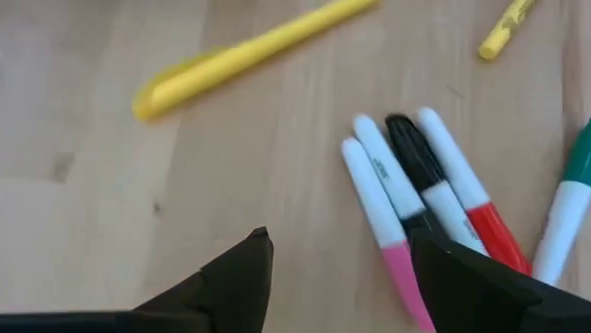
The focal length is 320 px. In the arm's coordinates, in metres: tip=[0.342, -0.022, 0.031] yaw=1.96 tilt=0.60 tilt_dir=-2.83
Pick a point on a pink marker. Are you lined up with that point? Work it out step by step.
Pink marker: pixel (387, 232)
Going straight down, the gripper lands at: (328, 246)
Offset right in the image ≈ 0.024 m
Offset up in the image ≈ 0.005 m
Image right, in the arm's axes = (cos(yaw), sin(yaw)) = (cos(1.96), sin(1.96)) = (-0.379, 0.925)
Image up, in the arm's axes = (-sin(yaw), cos(yaw)) = (-0.925, -0.379)
Move = offset right · image right + offset up · image up = 0.024 · (-0.379, 0.925) + 0.005 · (-0.925, -0.379) = (-0.014, 0.020) m
Target = tip + move = (0.342, -0.022) + (-0.014, 0.020) = (0.328, -0.002) m
Length of the move = √((-0.014)² + 0.020²) = 0.024 m
Lined up (within 0.02 m)? 0.024 ≥ 0.02, so no
